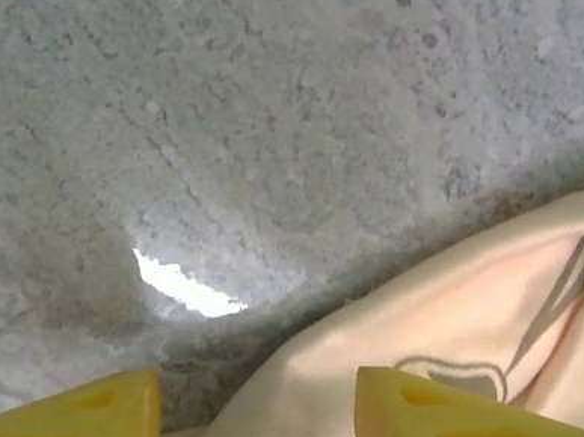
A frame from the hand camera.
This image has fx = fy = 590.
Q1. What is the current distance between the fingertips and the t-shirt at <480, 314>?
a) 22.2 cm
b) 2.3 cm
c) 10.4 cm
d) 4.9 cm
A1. d)

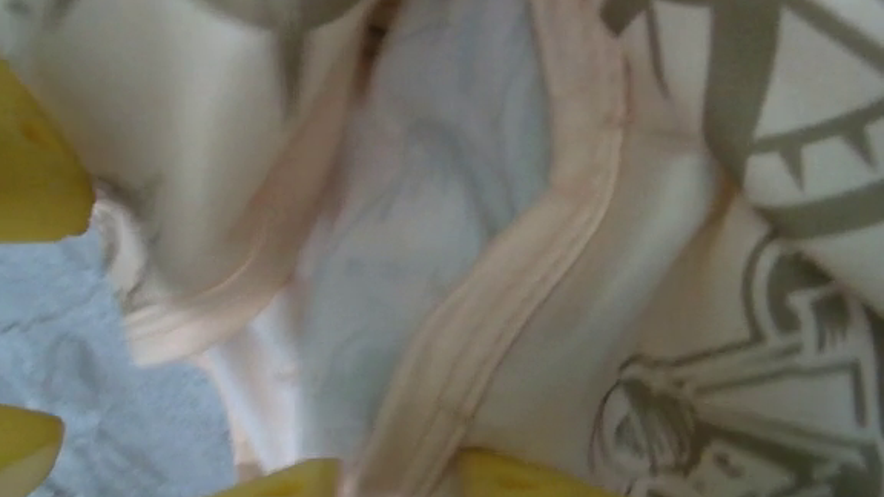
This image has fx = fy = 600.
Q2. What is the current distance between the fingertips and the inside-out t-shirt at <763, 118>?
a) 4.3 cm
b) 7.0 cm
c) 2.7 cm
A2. b)

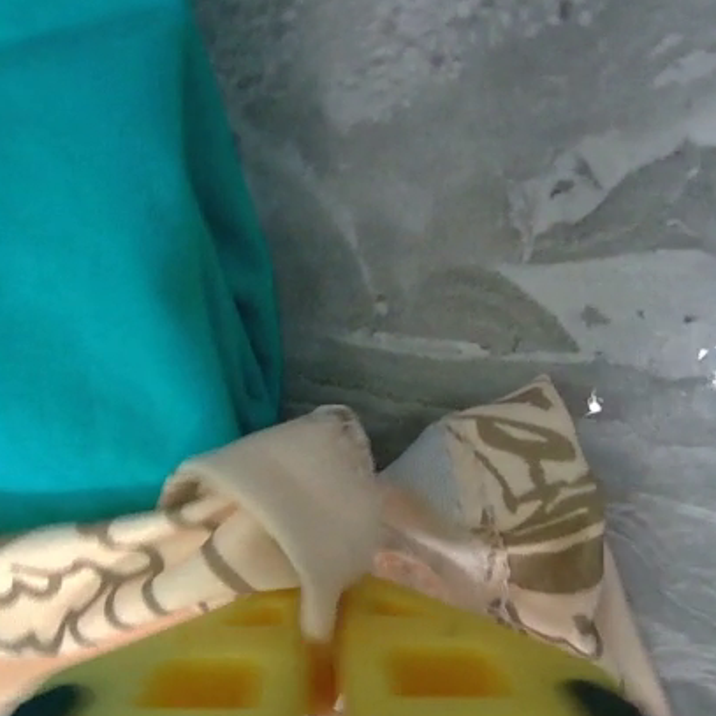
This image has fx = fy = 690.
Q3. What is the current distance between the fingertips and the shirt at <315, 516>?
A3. 1.7 cm.

